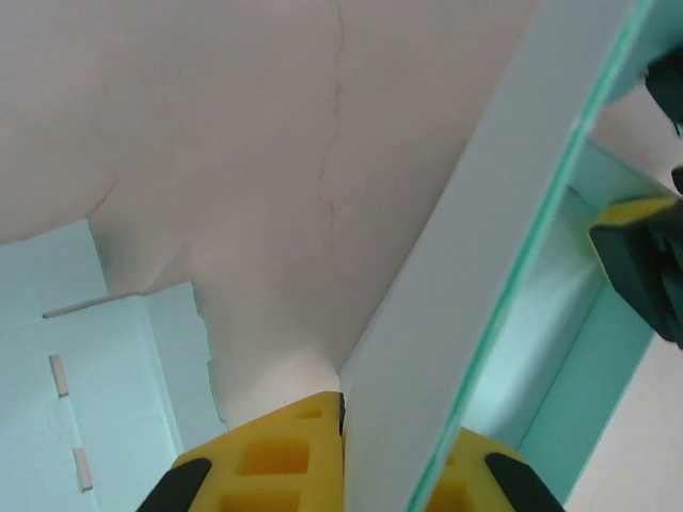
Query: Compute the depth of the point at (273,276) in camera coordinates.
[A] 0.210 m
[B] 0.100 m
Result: A
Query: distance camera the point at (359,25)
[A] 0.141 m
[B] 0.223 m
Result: B
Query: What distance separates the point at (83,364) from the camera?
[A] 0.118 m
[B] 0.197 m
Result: B
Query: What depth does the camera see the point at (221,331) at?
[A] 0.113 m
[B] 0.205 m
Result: B
